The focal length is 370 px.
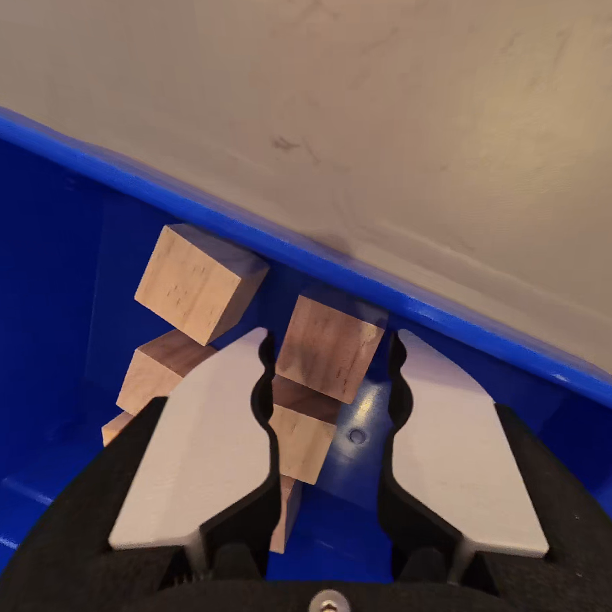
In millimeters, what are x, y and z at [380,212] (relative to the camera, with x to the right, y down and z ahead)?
(36, -42, 179)

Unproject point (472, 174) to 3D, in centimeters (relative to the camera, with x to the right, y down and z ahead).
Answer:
(7.4, -5.5, 16.6)

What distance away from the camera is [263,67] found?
0.589 feet

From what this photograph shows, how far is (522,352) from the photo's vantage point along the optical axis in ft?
0.26

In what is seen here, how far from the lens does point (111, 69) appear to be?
19.7cm

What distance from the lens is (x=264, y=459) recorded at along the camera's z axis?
7.3 centimetres

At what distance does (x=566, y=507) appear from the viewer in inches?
2.37

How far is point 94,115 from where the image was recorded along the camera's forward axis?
0.20m

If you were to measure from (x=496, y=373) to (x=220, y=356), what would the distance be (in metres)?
0.14

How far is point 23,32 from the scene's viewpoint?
205 mm

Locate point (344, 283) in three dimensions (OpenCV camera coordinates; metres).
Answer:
(0.009, -0.004, 0.088)

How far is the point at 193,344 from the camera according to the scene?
208mm

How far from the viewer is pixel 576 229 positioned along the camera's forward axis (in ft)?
0.52

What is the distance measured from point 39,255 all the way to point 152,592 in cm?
18.3

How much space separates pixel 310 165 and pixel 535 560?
171mm
